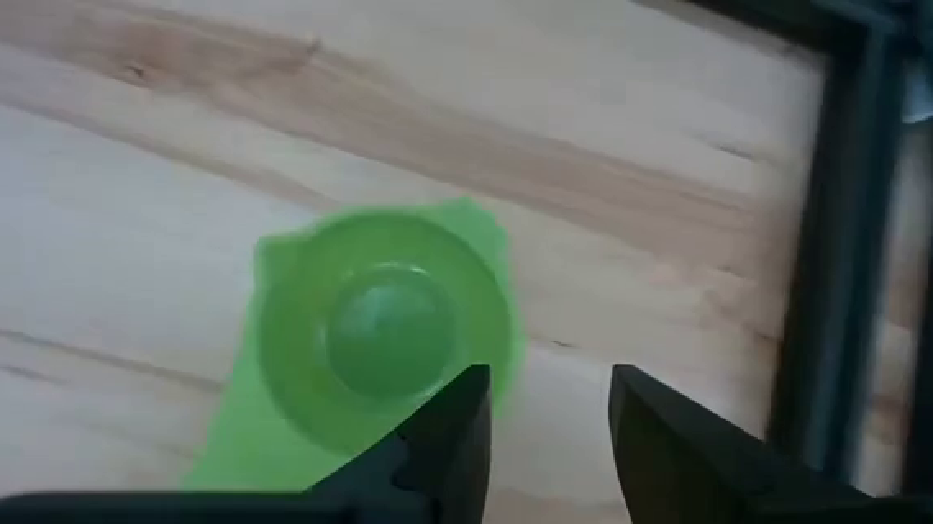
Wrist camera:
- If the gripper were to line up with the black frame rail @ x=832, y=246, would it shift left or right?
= right
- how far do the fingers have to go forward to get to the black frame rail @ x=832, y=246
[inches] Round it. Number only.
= 3
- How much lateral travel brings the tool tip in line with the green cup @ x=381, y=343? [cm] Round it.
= left by 5
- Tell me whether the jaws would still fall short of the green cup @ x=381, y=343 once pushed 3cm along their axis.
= Yes
